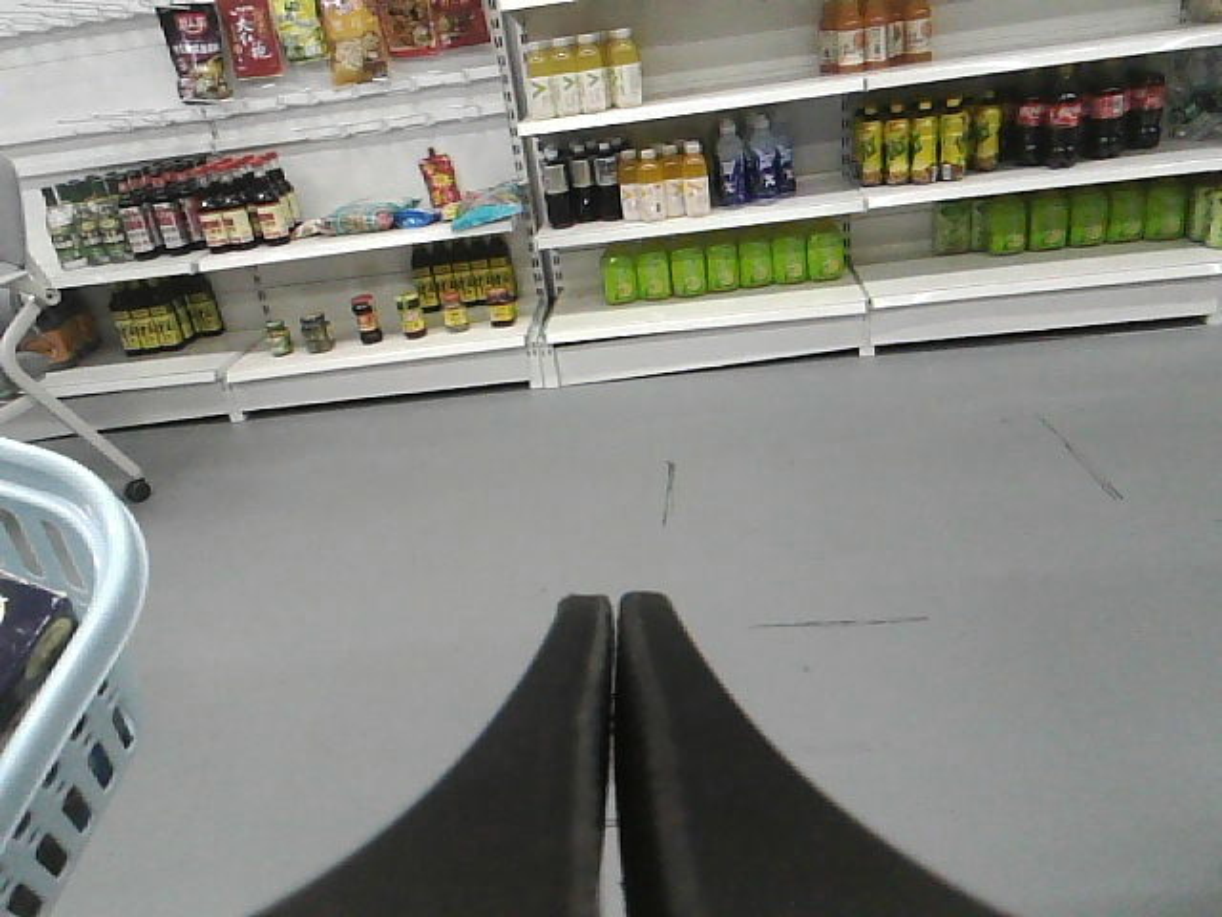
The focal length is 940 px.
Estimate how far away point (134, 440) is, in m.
2.768
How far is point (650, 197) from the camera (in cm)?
251.2
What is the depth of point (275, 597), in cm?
190.0
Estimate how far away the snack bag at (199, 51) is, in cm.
260.5
